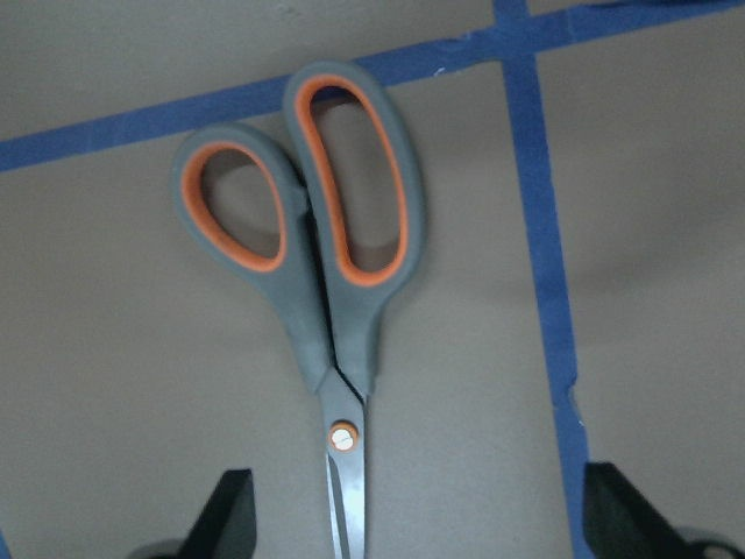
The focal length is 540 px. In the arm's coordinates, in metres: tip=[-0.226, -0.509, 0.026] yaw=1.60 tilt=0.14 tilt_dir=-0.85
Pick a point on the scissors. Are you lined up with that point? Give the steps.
Scissors: pixel (330, 302)
Where the gripper would land: (418, 429)
Error right in the image ≈ -0.029 m
Error up in the image ≈ 0.048 m
Image right, in the arm's axes = (cos(yaw), sin(yaw)) = (cos(1.60), sin(1.60)) = (-0.029, 1.000)
Image up, in the arm's axes = (-sin(yaw), cos(yaw)) = (-1.000, -0.029)
Move = error right × image right + error up × image up = -0.029 × (-0.029, 1.000) + 0.048 × (-1.000, -0.029) = (-0.047, -0.030) m
New position = tip + move = (-0.226, -0.509) + (-0.047, -0.030) = (-0.273, -0.539) m
Length of the move = √((-0.047)² + (-0.030)²) = 0.056 m
Lined up (within 0.02 m)? 0.056 ≥ 0.02, so no
